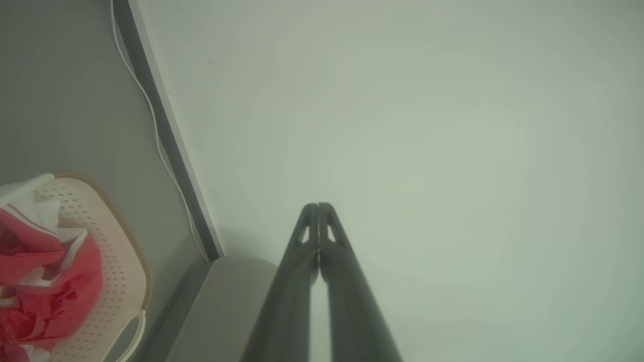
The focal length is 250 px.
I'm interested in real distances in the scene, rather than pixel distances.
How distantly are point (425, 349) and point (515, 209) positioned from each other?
865 millimetres

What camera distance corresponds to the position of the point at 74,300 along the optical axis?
1.214 feet

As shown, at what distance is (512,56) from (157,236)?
106.9 centimetres

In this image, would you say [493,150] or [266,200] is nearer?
[493,150]

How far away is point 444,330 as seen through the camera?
1.127m

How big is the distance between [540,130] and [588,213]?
0.382 meters

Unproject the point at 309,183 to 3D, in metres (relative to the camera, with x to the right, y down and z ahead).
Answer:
(-0.049, -0.022, 0.805)

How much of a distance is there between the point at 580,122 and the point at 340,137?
671mm

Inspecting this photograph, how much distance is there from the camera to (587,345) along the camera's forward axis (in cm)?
111.4

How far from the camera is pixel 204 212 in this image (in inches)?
34.79

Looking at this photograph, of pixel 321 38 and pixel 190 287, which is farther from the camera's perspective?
pixel 190 287

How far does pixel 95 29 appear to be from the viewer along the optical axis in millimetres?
526

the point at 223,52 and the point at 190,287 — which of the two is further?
the point at 190,287

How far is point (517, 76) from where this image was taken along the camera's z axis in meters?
0.612

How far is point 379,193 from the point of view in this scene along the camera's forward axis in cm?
80.5

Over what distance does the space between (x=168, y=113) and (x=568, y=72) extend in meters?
1.085

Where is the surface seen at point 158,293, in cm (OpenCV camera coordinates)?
(-47.9, 29.7, 68.7)

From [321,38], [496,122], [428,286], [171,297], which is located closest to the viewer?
[321,38]

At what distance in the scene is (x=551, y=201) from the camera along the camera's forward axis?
30.48 inches

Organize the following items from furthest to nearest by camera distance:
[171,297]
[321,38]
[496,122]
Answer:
1. [171,297]
2. [496,122]
3. [321,38]

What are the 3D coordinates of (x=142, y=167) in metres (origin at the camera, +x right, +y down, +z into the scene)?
(-0.503, -0.063, 0.662)

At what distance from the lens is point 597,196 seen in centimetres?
75.2

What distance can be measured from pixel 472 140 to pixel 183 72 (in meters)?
0.827
